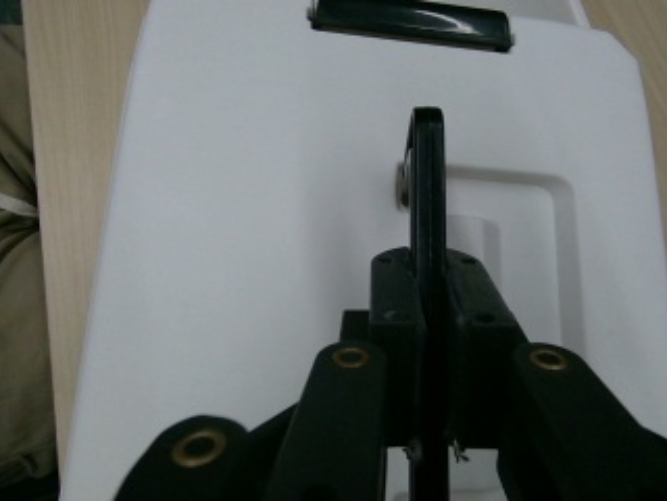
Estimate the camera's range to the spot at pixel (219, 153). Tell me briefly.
Approximately 0.128 m.

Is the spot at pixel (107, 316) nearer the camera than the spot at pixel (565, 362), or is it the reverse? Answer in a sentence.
The spot at pixel (565, 362) sits closer.

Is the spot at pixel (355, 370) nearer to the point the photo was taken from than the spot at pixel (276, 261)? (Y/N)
Y

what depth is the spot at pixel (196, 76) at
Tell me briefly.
Somewhere near 0.136 m.

